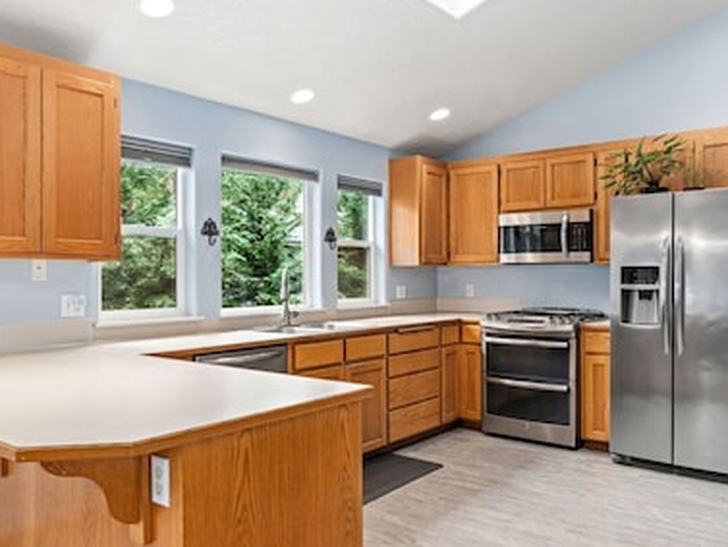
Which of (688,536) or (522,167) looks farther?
(522,167)

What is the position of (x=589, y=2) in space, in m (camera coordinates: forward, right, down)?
(3.91, 1.47, -1.75)

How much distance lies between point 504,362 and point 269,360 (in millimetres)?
1925

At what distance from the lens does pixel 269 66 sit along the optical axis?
12.5 ft

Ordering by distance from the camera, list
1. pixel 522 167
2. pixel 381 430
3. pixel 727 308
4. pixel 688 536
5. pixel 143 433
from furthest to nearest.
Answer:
1. pixel 522 167
2. pixel 381 430
3. pixel 727 308
4. pixel 688 536
5. pixel 143 433

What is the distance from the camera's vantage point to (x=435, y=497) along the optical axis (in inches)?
136

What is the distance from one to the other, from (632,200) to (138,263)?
3.12m

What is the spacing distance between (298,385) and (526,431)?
2930mm

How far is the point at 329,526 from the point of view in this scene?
1877mm

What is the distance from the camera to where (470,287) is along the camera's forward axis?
570 centimetres

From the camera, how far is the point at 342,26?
3581 mm

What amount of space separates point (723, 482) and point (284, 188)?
11.6 feet

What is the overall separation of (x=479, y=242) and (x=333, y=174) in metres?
1.40

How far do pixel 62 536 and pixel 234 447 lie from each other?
0.69 m

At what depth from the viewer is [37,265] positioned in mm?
3161

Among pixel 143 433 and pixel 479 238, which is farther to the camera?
pixel 479 238

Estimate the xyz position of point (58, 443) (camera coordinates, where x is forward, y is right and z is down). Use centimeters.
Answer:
(138, -65, 37)

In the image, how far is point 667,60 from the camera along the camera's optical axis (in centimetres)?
456

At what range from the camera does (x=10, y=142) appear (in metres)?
2.74

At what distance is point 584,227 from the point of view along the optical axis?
4.57 m

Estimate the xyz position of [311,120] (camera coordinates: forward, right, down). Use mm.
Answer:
(4590, -372, -1124)

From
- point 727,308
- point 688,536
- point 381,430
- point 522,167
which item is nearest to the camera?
point 688,536

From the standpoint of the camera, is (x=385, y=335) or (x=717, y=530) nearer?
(x=717, y=530)
